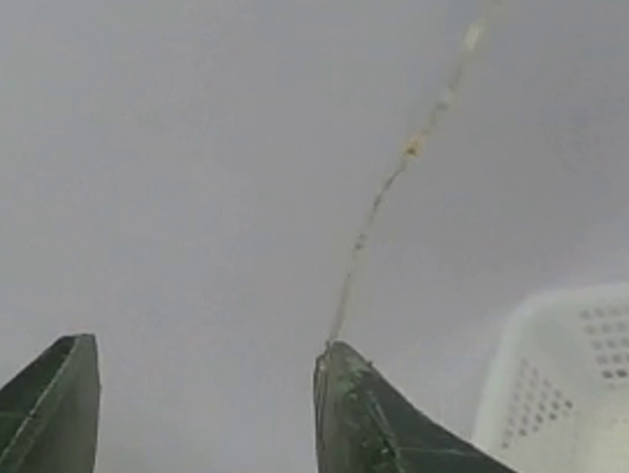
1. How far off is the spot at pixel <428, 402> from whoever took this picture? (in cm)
72.0
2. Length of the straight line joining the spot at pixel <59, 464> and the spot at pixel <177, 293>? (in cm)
53.7
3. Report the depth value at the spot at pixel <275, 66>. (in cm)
56.1
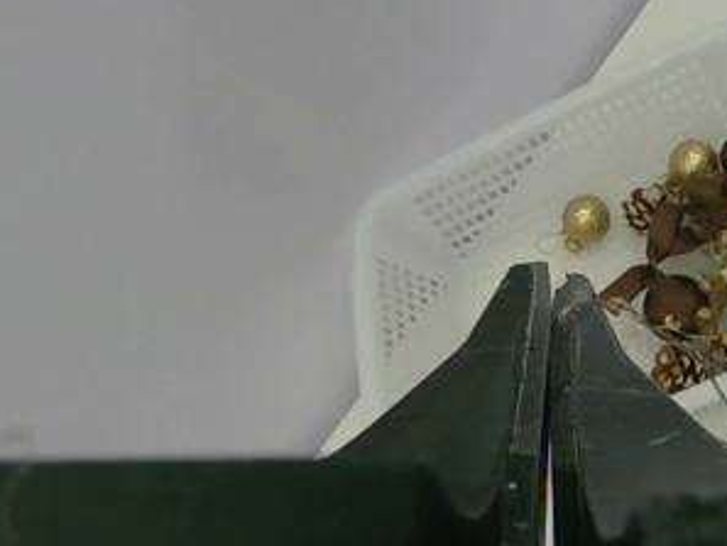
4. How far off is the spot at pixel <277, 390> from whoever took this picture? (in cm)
79.9
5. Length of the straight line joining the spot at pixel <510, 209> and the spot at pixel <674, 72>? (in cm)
18.1
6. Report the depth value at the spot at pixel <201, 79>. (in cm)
64.7
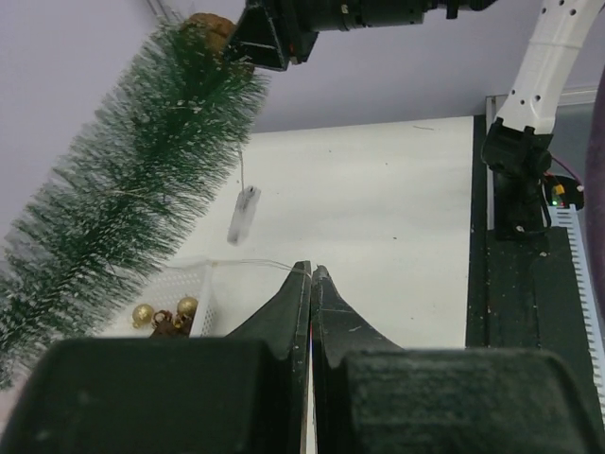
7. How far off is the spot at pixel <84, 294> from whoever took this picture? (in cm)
28.5
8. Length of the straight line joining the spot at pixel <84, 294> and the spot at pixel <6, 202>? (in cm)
47.9
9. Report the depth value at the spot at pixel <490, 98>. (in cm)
82.6
